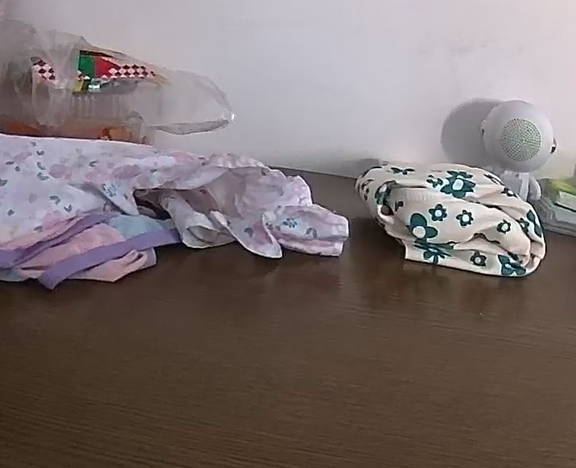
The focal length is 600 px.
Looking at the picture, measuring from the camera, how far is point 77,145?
473mm

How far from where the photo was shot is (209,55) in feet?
2.362

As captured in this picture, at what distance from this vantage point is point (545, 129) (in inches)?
24.62

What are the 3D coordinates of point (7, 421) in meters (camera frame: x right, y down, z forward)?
(-0.123, 0.080, 0.234)

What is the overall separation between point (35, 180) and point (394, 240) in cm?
30.1

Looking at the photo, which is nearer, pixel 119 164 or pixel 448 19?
pixel 119 164

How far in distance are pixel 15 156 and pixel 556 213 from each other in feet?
1.837

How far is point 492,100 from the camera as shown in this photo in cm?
69.0

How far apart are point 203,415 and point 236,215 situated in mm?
211

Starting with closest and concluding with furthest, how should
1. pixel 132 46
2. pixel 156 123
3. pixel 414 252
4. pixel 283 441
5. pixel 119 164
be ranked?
pixel 283 441 → pixel 119 164 → pixel 414 252 → pixel 156 123 → pixel 132 46

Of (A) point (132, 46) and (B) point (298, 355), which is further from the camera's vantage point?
(A) point (132, 46)

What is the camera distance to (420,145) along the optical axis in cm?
72.0

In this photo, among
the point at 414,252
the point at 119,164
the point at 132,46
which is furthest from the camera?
the point at 132,46

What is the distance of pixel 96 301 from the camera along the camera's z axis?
35.3cm

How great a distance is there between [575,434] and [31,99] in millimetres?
527

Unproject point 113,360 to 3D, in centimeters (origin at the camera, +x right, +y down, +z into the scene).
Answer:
(-8.8, 6.3, 29.1)

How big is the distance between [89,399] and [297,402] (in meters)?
0.098

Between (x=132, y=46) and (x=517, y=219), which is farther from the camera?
(x=132, y=46)

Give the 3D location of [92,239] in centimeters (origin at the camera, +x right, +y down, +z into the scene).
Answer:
(-13.1, 0.1, 39.3)

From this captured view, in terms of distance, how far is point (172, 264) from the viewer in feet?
1.368

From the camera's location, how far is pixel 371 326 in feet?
1.193

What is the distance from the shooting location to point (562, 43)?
25.75 inches

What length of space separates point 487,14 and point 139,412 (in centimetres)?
61.4
